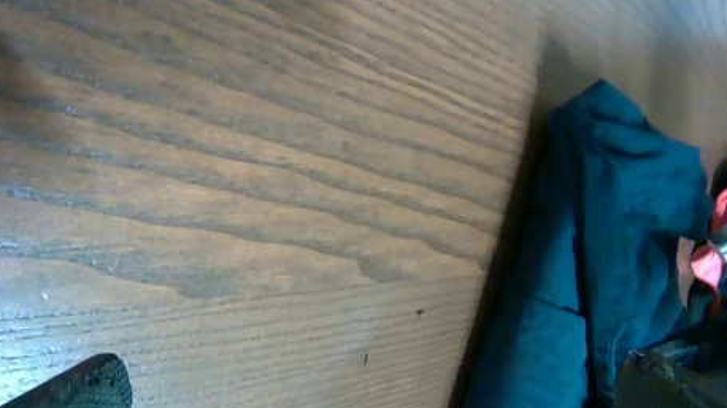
Prompt: Which of the two, the spot at column 57, row 273 or the spot at column 421, row 251, is further from the camera?
Response: The spot at column 421, row 251

Prompt: Guess how far the spot at column 500, row 86 is from the lens.
Response: Roughly 272 millimeters

Prompt: Checking: how far is the spot at column 510, row 42 from my camera right now?
Response: Roughly 271 millimeters

Prompt: Depth check: is the spot at column 308, row 216 in front of the spot at column 159, row 142 from the camera's point of view? Yes or no?
Response: No

